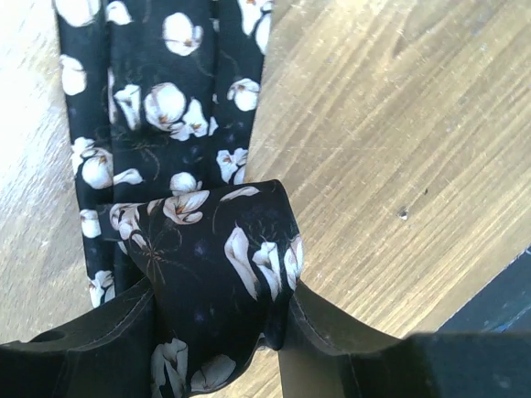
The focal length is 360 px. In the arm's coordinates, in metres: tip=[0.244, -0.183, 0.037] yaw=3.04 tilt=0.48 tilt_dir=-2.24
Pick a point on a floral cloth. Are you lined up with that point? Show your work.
Floral cloth: at (161, 75)
Spot straight below the gripper: (225, 269)
Offset right in the image ~ -0.018 m
Offset up in the image ~ 0.075 m
Image right, in the arm's axes = (cos(yaw), sin(yaw)) = (cos(3.04), sin(3.04)) = (-0.995, 0.101)
Image up, in the arm's axes = (-sin(yaw), cos(yaw)) = (-0.101, -0.995)
Move = offset right * image right + offset up * image up = -0.018 * (-0.995, 0.101) + 0.075 * (-0.101, -0.995) = (0.010, -0.076) m
Target = tip + move = (0.244, -0.183) + (0.010, -0.076) = (0.254, -0.259) m
Distance to move = sqrt(0.010**2 + (-0.076)**2) = 0.077 m
Lined up (within 0.02 m)? 0.077 >= 0.02, so no
